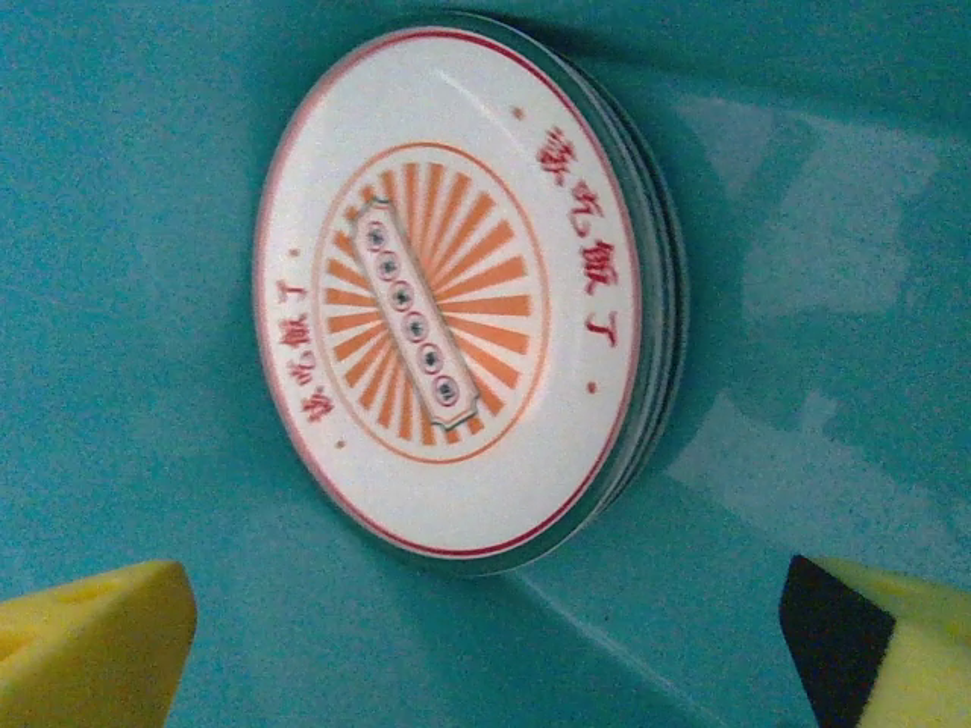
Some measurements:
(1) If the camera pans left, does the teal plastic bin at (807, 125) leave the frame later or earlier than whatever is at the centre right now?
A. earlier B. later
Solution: A
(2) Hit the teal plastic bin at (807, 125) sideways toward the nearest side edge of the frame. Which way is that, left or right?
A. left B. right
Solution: B
